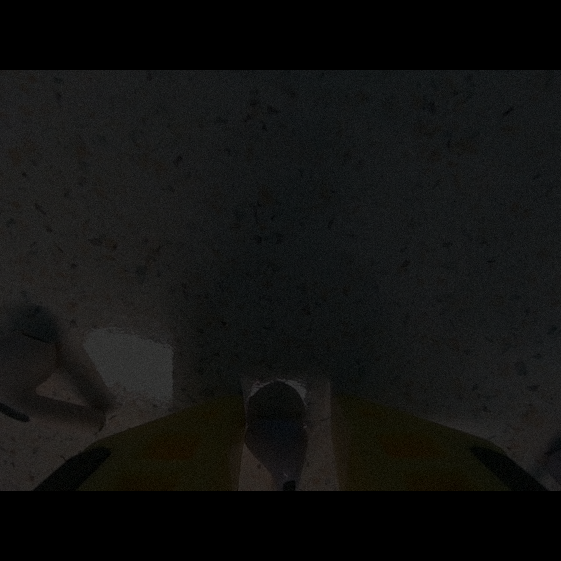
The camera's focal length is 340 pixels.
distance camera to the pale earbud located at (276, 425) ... 8.6 cm
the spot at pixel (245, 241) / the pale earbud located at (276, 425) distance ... 4.7 cm
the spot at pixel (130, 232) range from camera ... 7.8 cm
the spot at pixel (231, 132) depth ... 7.2 cm
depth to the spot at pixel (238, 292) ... 8.3 cm
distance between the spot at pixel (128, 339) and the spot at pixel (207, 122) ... 5.5 cm
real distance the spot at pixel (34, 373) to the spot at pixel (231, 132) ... 7.2 cm
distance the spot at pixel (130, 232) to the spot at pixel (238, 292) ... 2.8 cm
